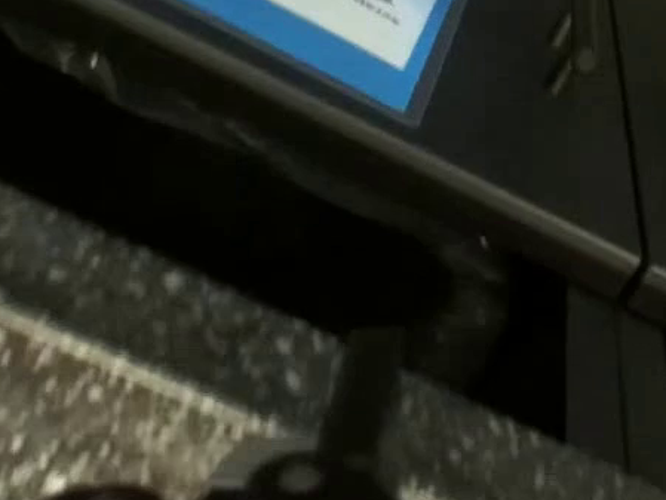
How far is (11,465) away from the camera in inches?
8.49

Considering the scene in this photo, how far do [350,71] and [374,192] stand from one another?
4.5 centimetres

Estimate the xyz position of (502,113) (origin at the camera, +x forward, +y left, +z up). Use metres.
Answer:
(0.416, -0.066, 0.053)

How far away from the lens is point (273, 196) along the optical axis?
0.403 meters

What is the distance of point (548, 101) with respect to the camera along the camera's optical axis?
45.5cm

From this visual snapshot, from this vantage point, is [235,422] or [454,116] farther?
[454,116]

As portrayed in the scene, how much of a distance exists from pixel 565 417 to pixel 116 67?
18.9cm

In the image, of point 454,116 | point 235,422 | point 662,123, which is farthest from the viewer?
point 662,123

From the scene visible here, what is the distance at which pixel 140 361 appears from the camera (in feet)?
0.655

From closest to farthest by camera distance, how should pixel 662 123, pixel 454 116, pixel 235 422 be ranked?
pixel 235 422, pixel 454 116, pixel 662 123

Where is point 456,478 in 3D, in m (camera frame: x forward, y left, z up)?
(0.206, -0.024, -0.043)

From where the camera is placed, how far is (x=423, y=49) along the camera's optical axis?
437 mm

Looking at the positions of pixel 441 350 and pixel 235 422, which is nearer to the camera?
pixel 235 422

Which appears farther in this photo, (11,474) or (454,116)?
(454,116)

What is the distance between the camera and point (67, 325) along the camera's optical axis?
0.200 metres

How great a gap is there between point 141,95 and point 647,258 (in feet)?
0.600

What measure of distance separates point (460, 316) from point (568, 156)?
0.249ft

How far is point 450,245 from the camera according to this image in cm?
38.7

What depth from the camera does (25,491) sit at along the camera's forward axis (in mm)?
218

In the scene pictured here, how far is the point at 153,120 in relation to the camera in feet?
1.310

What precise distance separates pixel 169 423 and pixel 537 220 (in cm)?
19.4

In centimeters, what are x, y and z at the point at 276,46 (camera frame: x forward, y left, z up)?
(37.8, 1.9, 7.0)

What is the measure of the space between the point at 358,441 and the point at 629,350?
9.64 inches
